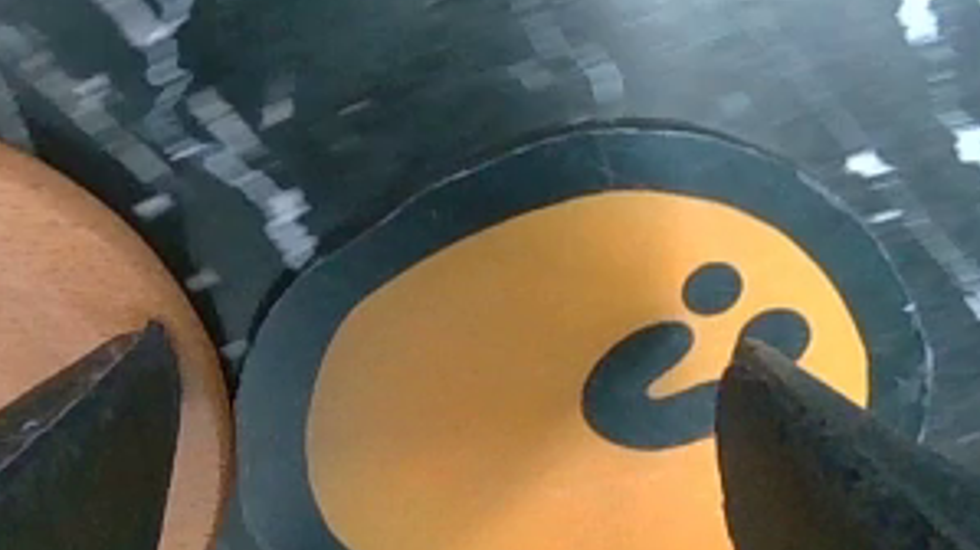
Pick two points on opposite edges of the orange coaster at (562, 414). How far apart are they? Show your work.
Actual size ≈ 9.1 cm
Opposite edges: (253, 539), (889, 266)
Apparent size = √((889 - 253)² + (539 - 266)²) = 692 px
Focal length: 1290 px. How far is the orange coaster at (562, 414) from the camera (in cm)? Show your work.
Depth = focal length · actual size / apparent size = 1290 · 9.1 / 692 = 17.0 cm
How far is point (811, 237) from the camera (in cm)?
16.2
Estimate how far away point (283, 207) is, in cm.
15.2
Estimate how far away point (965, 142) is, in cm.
15.9
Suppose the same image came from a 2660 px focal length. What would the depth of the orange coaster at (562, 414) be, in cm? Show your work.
Depth = focal length · actual size / apparent size = 2660 · 9.1 / 692 = 35.0 cm
